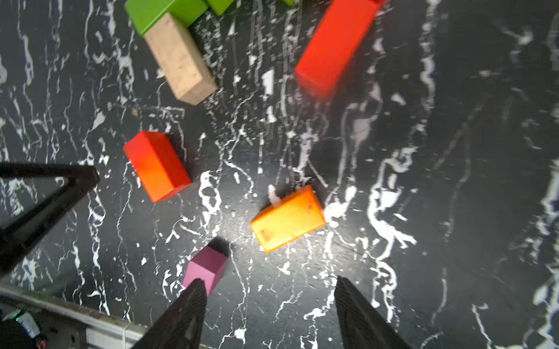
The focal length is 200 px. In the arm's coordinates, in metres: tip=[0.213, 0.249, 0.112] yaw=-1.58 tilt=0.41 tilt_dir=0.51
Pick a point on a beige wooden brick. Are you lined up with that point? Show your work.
Beige wooden brick: pixel (175, 51)
Spot straight below the gripper: (291, 231)
Error right in the image ≈ -0.100 m
Error up in the image ≈ 0.141 m
Image right, in the arm's axes = (cos(yaw), sin(yaw)) = (cos(-1.58), sin(-1.58)) = (-0.009, -1.000)
Image up, in the arm's axes = (-sin(yaw), cos(yaw)) = (1.000, -0.009)
Move = error right × image right + error up × image up = -0.100 × (-0.009, -1.000) + 0.141 × (1.000, -0.009) = (0.142, 0.099) m
Goal = tip + move = (0.213, 0.249) + (0.142, 0.099) = (0.355, 0.348) m
Length of the move = √(0.142² + 0.099²) = 0.173 m
Lined up (within 0.02 m)? 0.173 ≥ 0.02, so no
